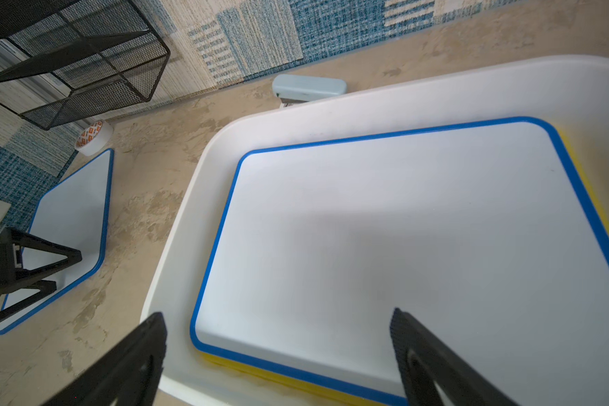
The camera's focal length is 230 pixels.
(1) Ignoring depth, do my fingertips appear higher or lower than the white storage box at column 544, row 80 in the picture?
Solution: Lower
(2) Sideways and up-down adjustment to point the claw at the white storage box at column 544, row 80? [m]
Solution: Right by 0.209m / up by 0.083m
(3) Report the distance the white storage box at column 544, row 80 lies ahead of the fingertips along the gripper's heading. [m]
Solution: About 0.143m
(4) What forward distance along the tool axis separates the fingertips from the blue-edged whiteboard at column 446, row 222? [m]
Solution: About 0.102m
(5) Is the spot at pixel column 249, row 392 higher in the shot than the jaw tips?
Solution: No
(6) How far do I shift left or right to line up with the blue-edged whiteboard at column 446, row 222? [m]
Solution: Right by 0.136m
